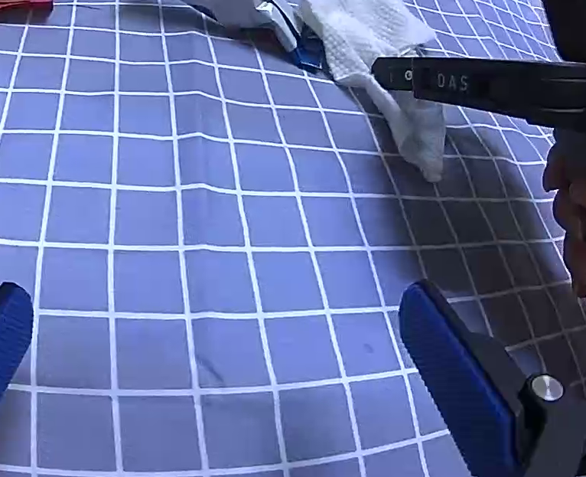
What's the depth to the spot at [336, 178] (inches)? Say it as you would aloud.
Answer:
eight inches
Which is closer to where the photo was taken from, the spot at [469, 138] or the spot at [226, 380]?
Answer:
the spot at [226, 380]
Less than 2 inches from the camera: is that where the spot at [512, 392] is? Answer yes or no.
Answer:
no
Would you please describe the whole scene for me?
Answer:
A surface is covered with a bluish-purple cloth patterned with white grid lines. Near the top are a crumpled white cloth or tissue, part of a white and blue package, and a bit of something red in the corner. Blue ridged gripper pads reach in from the lower edges, while a hand is partly visible at the right by a dark device with pale lettering.
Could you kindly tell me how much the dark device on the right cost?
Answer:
Sorry, the photo can't show its price.
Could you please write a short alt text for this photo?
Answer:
A gripper's blue-padded fingers hover over a grid-patterned cloth, with a dark device held at the right.
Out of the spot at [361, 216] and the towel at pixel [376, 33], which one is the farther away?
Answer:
the towel at pixel [376, 33]
